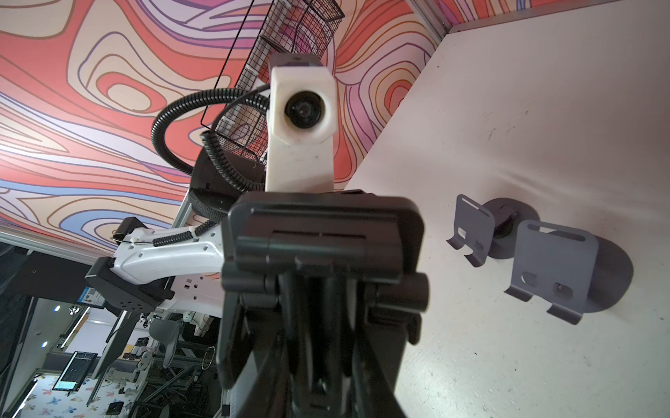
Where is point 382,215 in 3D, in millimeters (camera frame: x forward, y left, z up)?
(83, -21, -2)

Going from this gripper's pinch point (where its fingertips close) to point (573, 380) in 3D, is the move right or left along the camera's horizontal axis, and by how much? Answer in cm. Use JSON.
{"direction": "right", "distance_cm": 25.1}

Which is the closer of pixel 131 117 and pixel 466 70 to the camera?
pixel 466 70

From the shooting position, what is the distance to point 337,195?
8.9 centimetres

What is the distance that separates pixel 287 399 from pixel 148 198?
771 millimetres

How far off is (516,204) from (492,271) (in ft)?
0.320

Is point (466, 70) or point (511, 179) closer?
point (511, 179)

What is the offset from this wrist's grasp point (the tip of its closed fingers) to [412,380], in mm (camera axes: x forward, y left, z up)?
(261, -134, -193)

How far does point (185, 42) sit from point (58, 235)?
0.601 metres

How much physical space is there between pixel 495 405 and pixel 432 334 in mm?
99

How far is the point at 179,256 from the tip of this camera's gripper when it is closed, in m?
0.270

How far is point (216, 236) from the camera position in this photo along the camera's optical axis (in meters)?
0.297

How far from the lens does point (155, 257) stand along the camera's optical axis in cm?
29.8

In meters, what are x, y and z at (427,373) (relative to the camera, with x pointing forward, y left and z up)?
(0.343, -0.153, -0.226)

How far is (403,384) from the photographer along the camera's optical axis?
1.195 feet

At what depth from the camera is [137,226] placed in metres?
0.343

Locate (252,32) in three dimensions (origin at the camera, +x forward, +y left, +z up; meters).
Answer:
(0.547, 0.165, 0.384)

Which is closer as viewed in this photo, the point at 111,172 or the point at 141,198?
the point at 111,172

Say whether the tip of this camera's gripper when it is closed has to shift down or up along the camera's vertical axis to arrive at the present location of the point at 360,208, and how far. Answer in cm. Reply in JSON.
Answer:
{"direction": "up", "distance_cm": 5.1}

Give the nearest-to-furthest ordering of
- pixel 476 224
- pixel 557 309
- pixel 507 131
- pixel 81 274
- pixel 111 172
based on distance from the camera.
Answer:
pixel 557 309
pixel 476 224
pixel 507 131
pixel 111 172
pixel 81 274

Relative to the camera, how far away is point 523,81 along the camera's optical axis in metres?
0.400

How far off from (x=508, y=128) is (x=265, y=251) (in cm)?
47.3

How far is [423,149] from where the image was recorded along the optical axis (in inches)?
20.79

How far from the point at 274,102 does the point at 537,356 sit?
363mm

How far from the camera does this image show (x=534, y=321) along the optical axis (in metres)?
0.275

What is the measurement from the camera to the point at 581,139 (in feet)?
1.000

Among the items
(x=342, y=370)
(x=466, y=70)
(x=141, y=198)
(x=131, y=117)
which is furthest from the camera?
(x=141, y=198)
